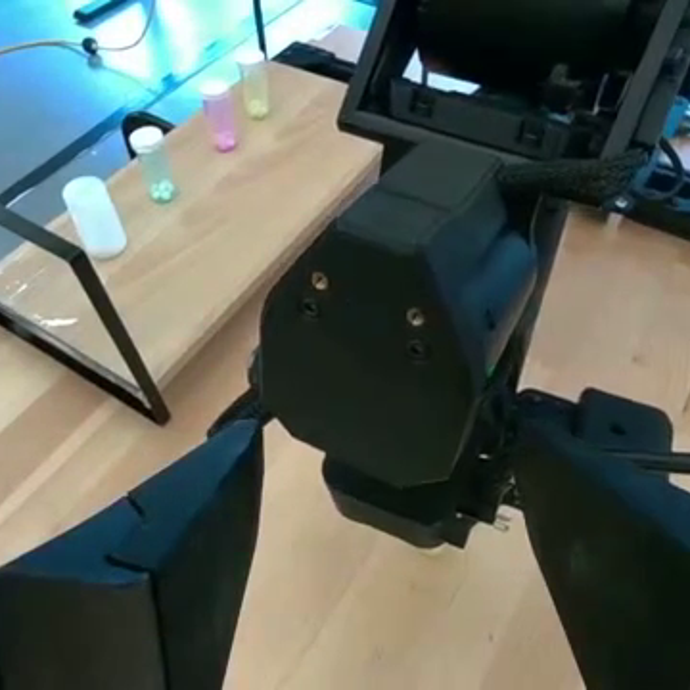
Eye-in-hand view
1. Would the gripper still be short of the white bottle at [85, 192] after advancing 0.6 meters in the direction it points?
no
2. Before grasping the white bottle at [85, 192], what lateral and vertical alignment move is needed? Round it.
0.20 meters to the left, 0.01 meters up
